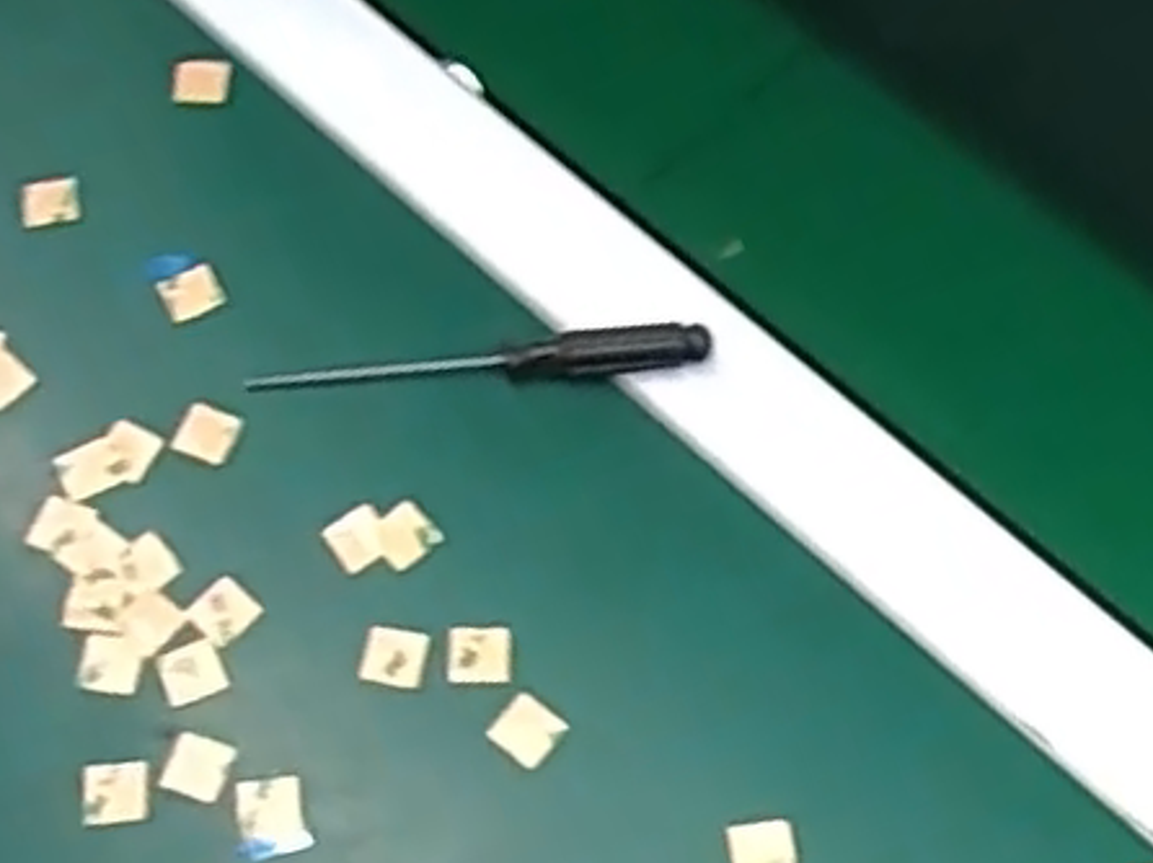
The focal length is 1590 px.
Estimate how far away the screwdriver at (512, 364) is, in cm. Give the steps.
Opposite edges: (250, 390), (712, 343)
Real size across the line of sight ≈ 13.4 cm
Size in the image = √((712 − 250)² + (390 − 343)²) = 464 px
Distance = focal length × real size ÷ size in the image = 1590 × 13.4 ÷ 464 = 45.9 cm
